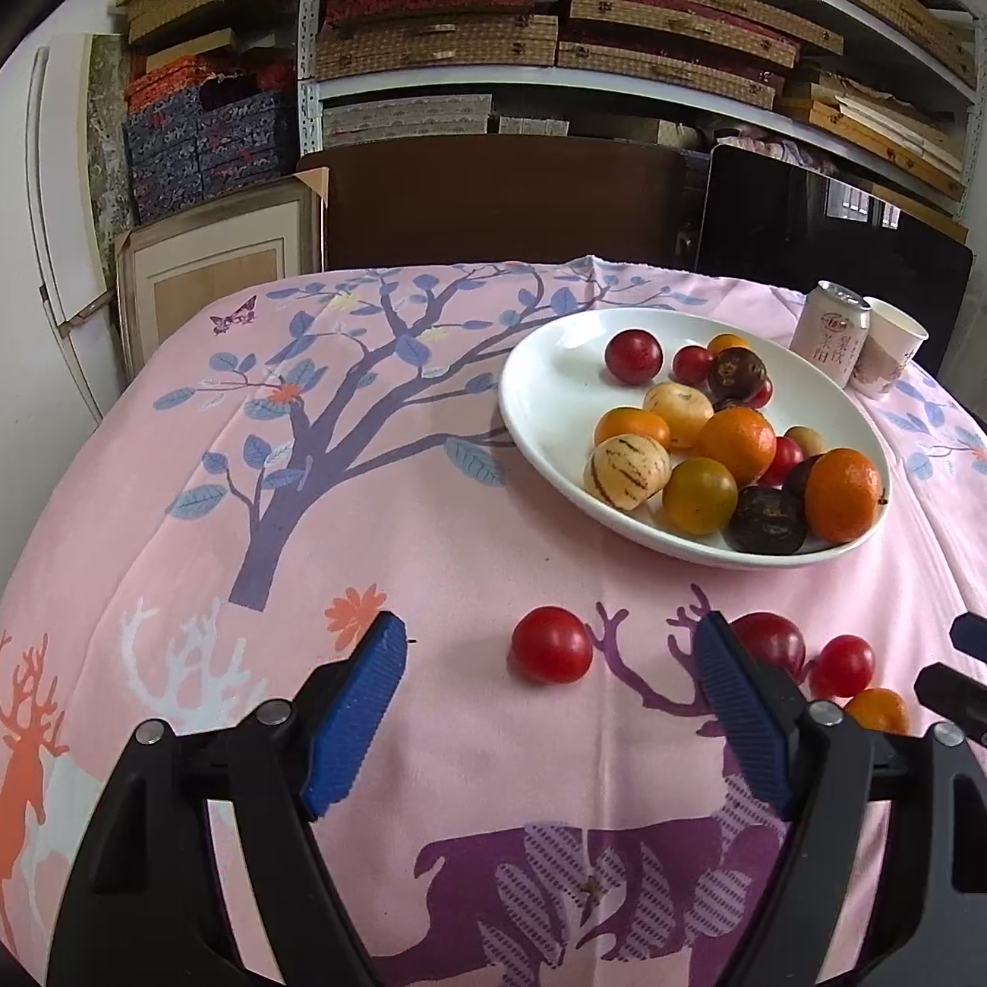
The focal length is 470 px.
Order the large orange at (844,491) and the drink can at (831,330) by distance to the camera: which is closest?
The large orange.
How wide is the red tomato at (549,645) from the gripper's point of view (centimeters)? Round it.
3cm.
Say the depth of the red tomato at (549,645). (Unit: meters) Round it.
0.16m.
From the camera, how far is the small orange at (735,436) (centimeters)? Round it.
22cm.
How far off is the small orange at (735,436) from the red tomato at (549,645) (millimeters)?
139mm.
